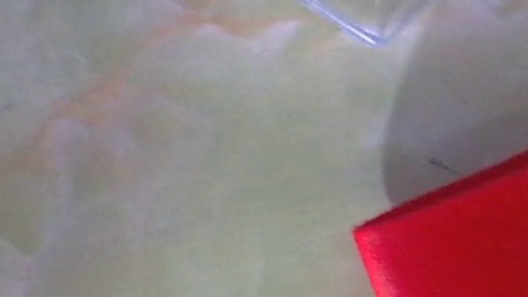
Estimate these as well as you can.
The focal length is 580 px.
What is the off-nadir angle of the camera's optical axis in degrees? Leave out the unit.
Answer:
6
